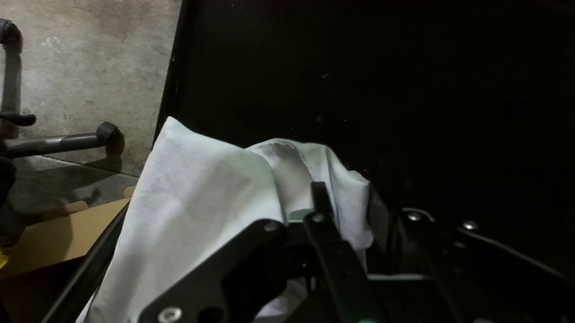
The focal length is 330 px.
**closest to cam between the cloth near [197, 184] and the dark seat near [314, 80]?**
cloth

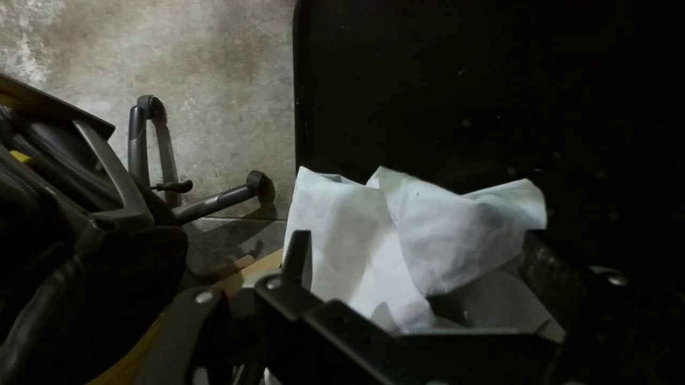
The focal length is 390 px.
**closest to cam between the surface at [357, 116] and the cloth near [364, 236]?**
cloth near [364, 236]

